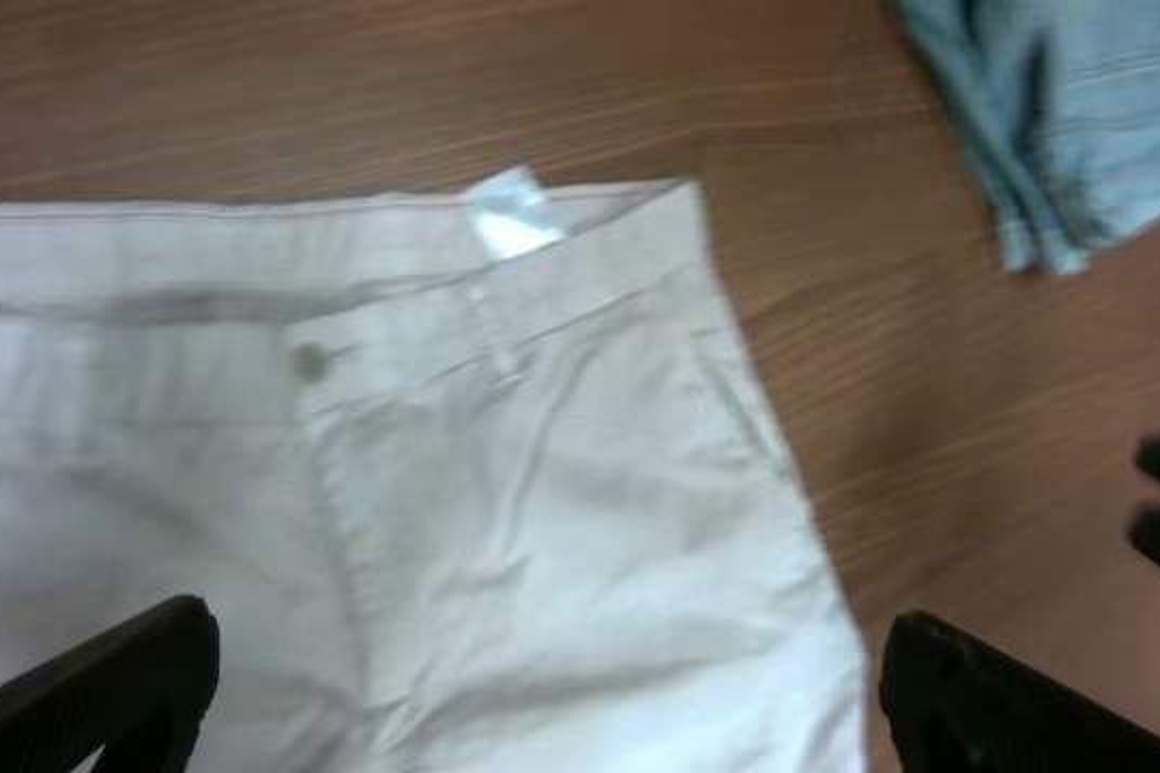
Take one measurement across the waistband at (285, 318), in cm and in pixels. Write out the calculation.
Physical size ~ 9.7 cm
Edge pixels: (282, 206), (289, 422)
Size in pixels = sqrt((289 - 282)**2 + (422 - 206)**2) = 216 px
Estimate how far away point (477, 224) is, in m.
0.34
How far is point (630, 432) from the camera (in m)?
0.37
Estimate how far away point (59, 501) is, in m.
0.28
